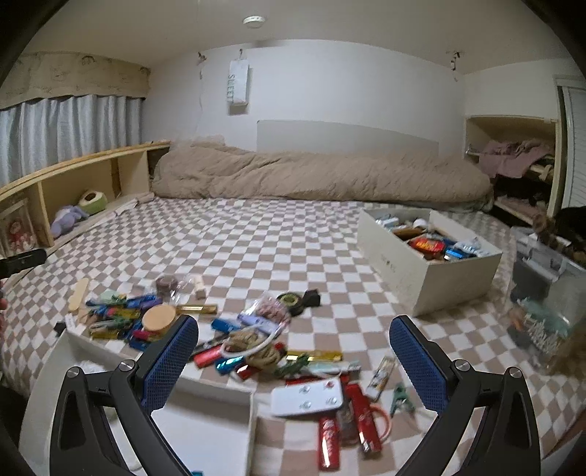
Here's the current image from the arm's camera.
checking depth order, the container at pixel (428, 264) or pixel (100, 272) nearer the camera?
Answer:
the container at pixel (428, 264)
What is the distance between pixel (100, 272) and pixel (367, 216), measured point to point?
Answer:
72.8 centimeters
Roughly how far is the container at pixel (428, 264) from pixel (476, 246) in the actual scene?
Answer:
24.3 centimeters
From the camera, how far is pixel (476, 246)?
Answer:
41.9 centimeters
